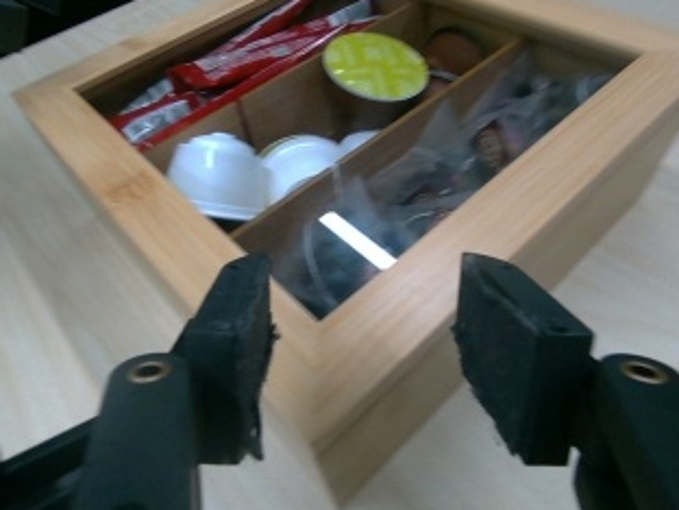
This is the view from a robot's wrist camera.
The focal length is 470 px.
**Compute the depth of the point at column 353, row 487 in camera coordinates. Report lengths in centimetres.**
17.4 cm

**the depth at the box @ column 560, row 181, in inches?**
6.3 in

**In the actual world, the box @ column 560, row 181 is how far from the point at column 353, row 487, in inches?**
5.1 in

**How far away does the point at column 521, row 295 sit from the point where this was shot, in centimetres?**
7.9 cm

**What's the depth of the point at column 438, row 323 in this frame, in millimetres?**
130 mm

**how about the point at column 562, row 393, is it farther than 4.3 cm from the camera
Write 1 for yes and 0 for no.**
1

